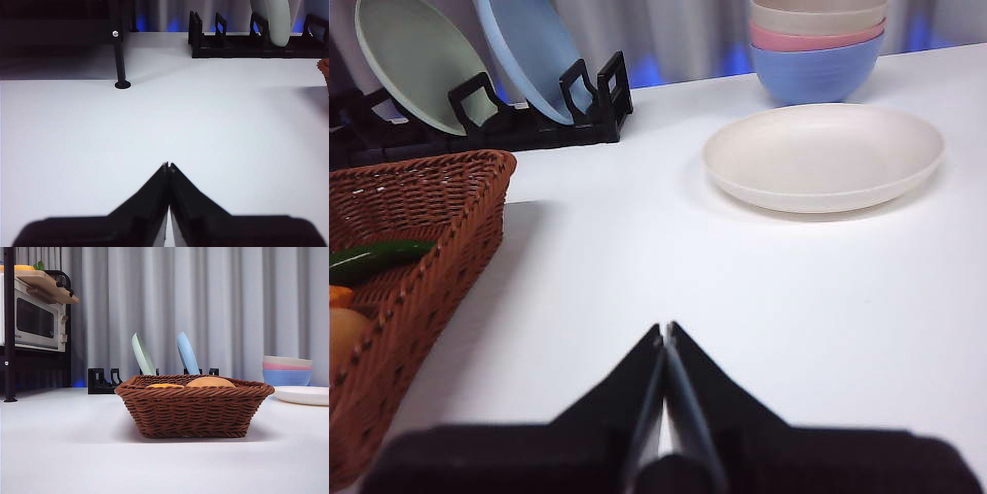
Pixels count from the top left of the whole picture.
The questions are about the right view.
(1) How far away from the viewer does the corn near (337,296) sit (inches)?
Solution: 11.6 in.
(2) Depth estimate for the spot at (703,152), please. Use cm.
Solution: 43.9 cm.
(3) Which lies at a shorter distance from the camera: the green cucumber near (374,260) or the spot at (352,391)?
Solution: The spot at (352,391).
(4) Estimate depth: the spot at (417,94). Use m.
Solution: 0.569 m.
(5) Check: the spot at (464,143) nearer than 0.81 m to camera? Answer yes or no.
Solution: Yes.
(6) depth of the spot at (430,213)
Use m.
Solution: 0.418 m.
